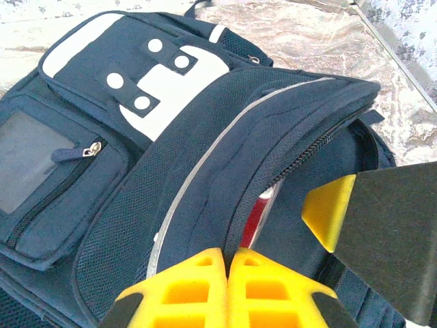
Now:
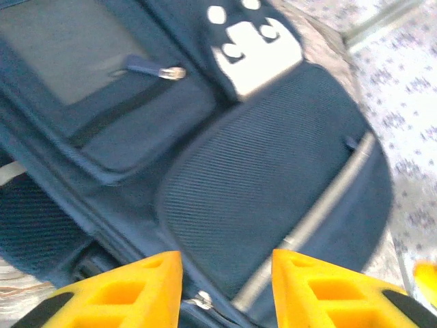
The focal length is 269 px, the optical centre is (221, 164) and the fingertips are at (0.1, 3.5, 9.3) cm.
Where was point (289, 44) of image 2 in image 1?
[209, 61]
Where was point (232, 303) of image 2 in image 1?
out of view
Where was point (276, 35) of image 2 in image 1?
[191, 60]
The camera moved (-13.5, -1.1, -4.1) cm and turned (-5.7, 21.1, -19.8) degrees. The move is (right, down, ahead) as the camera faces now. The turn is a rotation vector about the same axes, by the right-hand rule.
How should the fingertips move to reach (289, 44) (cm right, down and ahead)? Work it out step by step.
Same point in image 1: (209, 61)
Lens distortion: small
Corrected for the turn = (209, 61) rotated by (5.7, -21.1, 19.8) degrees = (149, 6)
Shift in x = 149 − 289 = -140 px
Pixels from centre = 149 − 221 = -72 px
Depth = (focal length × move right − pixels from centre × move ahead) / shift = (269 × (-13.5) − (-72) × (-4.1)) / (-140) = (-3631.5 − 295.2) / (-140) = -3926.7 / (-140) = 28.0 cm
Right of the camera = (x − centre x) × depth / focal length = (289 − 221) × 28.0 / 269 = 7.1 cm
Down from the camera = (y − centre y) × depth / focal length = (44 − 164) × 28.0 / 269 = -12.5 cm
From the fingertips = (right, down, depth) − fingertips = (7.1, -12.5, 28.0) − (0.1, 3.5, 9.3) = (7.0, -16.0, 18.7) cm
Would closing now pinch that exact spot? no
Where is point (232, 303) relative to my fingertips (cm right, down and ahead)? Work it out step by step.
Same point in image 1: out of view, so can't triangulate
Depth by eye ≈ 17.1 cm
Right of the camera = (x − centre x) × depth / focal length = (232 − 221) × 17.1 / 269 = 0.7 cm
Down from the camera = (y − centre y) × depth / focal length = (303 − 164) × 17.1 / 269 = 8.8 cm
From the fingertips = (right, down, depth) − fingertips = (0.7, 8.8, 17.1) − (0.1, 3.5, 9.3) = (0.6, 5.3, 7.8) cm
Would closing now pinch that exact spot? no
